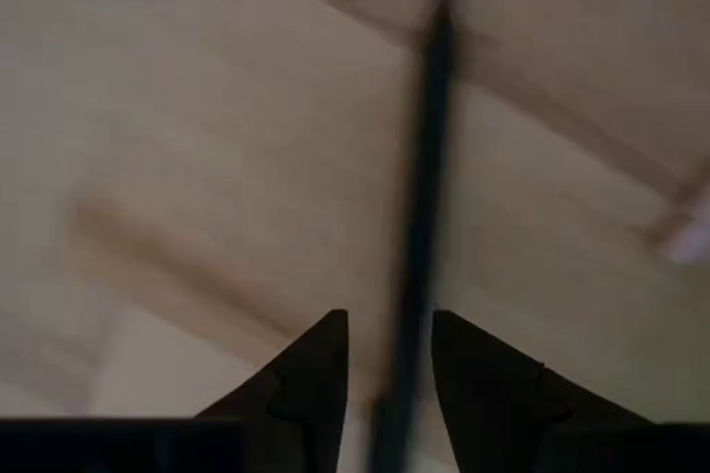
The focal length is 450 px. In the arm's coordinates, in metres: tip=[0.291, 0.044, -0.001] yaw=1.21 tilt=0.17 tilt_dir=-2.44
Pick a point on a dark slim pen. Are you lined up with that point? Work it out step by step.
Dark slim pen: at (423, 209)
Where the gripper would land: (402, 313)
Gap right in the picture ≈ 0.006 m
Gap up in the picture ≈ 0.028 m
Picture right, in the arm's axes = (cos(yaw), sin(yaw)) = (cos(1.21), sin(1.21)) = (0.353, 0.936)
Picture up, in the arm's axes = (-sin(yaw), cos(yaw)) = (-0.936, 0.353)
Move = gap right · picture right + gap up · picture up = 0.006 · (0.353, 0.936) + 0.028 · (-0.936, 0.353) = (-0.024, 0.015) m
Target = tip + move = (0.291, 0.044) + (-0.024, 0.015) = (0.267, 0.059) m
Distance to move = √((-0.024)² + 0.015²) = 0.028 m
Lined up (within 0.02 m)? 0.028 ≥ 0.02, so no
